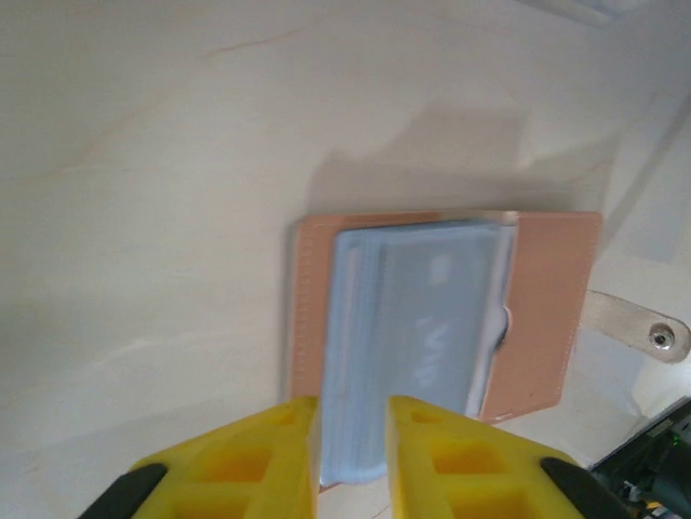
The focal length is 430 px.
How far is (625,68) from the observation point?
0.201 meters

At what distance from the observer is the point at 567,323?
0.211m

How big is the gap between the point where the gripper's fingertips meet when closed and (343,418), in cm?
5.9

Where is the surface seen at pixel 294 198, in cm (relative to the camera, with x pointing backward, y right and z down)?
(-12.4, -1.5, -1.8)

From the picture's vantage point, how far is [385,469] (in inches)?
6.56

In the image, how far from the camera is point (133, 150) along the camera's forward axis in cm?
9.8

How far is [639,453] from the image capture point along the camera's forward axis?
365mm

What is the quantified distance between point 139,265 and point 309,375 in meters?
0.064

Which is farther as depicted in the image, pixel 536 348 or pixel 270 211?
pixel 536 348

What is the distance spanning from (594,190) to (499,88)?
0.095m

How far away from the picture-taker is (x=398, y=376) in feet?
0.505

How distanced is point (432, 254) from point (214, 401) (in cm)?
8.4

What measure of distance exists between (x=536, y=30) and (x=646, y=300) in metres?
0.226

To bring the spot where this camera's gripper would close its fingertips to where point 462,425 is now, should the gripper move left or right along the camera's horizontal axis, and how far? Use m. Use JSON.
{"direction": "right", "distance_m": 0.019}

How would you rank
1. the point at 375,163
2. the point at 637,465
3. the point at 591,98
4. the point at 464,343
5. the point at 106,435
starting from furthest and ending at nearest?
1. the point at 637,465
2. the point at 591,98
3. the point at 464,343
4. the point at 375,163
5. the point at 106,435

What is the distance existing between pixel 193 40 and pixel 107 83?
0.022 metres

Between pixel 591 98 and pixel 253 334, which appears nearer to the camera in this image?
pixel 253 334

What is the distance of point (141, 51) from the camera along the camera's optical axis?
9.3 centimetres

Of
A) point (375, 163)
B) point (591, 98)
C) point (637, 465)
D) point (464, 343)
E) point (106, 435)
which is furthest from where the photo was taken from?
point (637, 465)

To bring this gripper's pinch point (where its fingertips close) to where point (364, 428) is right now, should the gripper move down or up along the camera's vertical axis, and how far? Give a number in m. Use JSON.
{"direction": "down", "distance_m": 0.026}

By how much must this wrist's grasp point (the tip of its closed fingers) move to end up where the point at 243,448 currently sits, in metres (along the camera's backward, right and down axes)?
(0.022, -0.019, -0.003)

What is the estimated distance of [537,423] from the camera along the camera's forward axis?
254mm

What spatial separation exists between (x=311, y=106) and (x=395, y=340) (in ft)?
0.266

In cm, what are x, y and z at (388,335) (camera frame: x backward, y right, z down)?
(-14.6, 1.4, 2.6)

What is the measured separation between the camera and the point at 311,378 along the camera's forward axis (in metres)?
0.140

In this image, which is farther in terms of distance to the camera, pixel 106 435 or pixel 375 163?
pixel 375 163

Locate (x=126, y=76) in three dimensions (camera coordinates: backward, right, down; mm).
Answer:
(-93, -49, -40)
